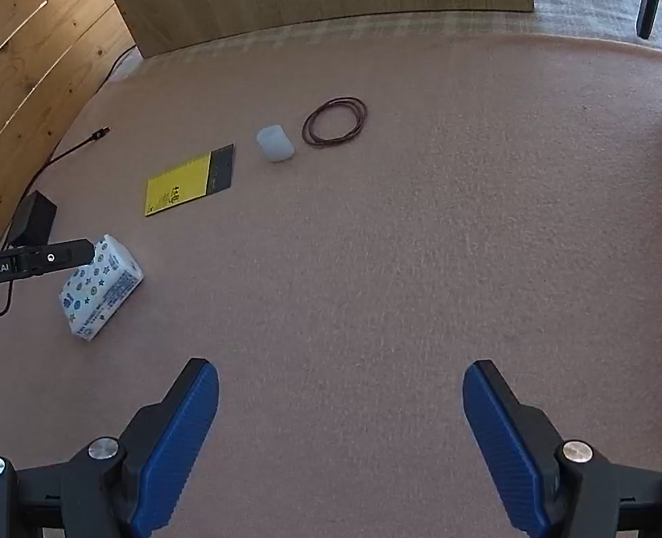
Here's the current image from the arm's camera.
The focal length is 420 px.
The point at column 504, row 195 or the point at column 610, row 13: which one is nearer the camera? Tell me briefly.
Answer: Should be the point at column 504, row 195.
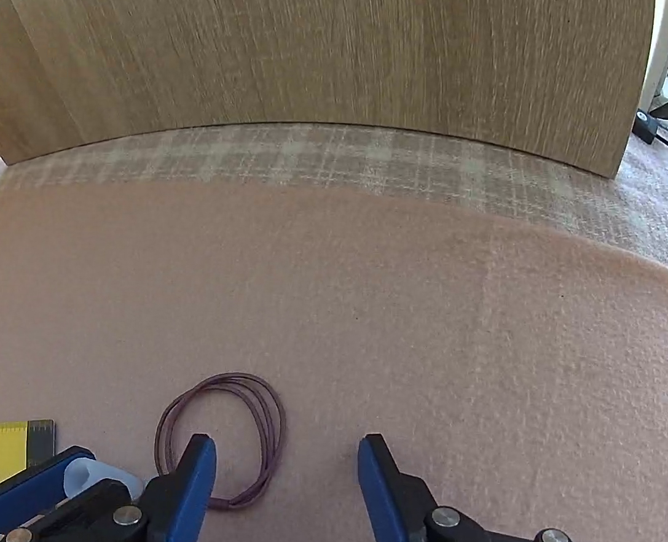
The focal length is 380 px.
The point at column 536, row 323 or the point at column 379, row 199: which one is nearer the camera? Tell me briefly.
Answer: Should be the point at column 536, row 323.
